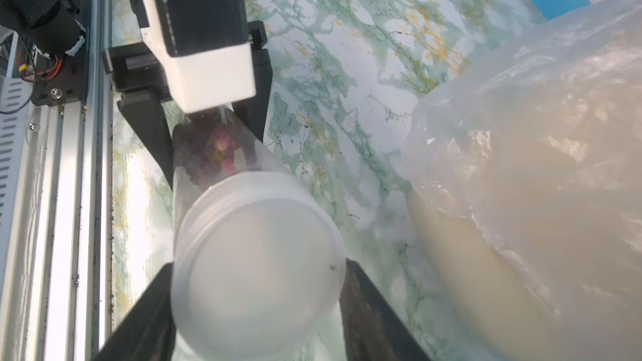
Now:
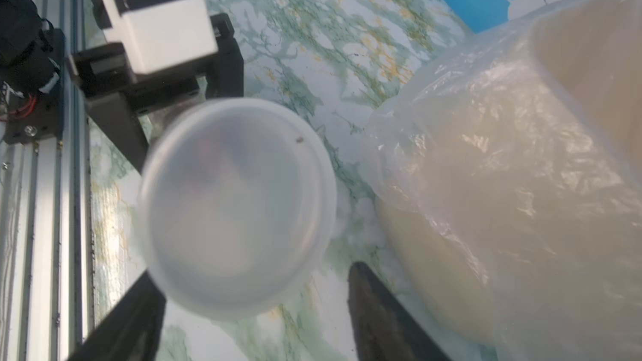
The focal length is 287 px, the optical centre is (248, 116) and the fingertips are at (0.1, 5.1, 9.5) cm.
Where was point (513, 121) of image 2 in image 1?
[631, 124]
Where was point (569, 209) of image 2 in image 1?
out of view
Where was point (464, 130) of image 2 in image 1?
[550, 132]
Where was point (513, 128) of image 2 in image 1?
[631, 134]
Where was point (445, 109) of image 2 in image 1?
[525, 103]
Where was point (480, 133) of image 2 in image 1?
[575, 137]
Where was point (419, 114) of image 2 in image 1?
[486, 106]
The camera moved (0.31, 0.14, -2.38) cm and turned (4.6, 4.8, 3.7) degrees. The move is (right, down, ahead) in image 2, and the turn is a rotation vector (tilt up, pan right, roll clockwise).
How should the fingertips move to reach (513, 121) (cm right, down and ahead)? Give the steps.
Match in image 1: (631, 124)
Lens distortion: small
Corrected for the turn = (631, 124) rotated by (-4.6, -4.8, -3.7) degrees = (572, 124)
Disparity in x = 572 - 513 = 59 px
Pixels from centre = 572 - 248 = 324 px
Depth = (focal length × move right - pixels from centre × move ahead) / disparity = (287 × 0.31 - 324 × (-2.38)) / 59 = (88.97 - (-771.12)) / 59 = 860.09 / 59 = 14.6 cm
Right of the camera = (x - centre x) × depth / focal length = (513 - 248) × 14.6 / 287 = 13.5 cm
Down from the camera = (y - centre y) × depth / focal length = (121 - 116) × 14.6 / 287 = 0.3 cm
From the fingertips = (right, down, depth) - fingertips = (13.5, 0.3, 14.6) - (0.1, 5.1, 9.5) = (13.4, -4.8, 5.1) cm
Would the fingertips close on that exact spot? no
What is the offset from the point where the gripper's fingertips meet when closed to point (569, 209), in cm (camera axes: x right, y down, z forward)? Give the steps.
Match in image 1: out of view, so can't triangulate
Depth by eye ≈ 13.2 cm
Right of the camera ≈ 14.8 cm
Down from the camera ≈ 4.0 cm
From the fingertips = (right, down, depth) - fingertips = (14.8, 4.0, 13.2) - (0.1, 5.1, 9.5) = (14.7, -1.1, 3.7) cm
Would the fingertips close on that exact spot? no
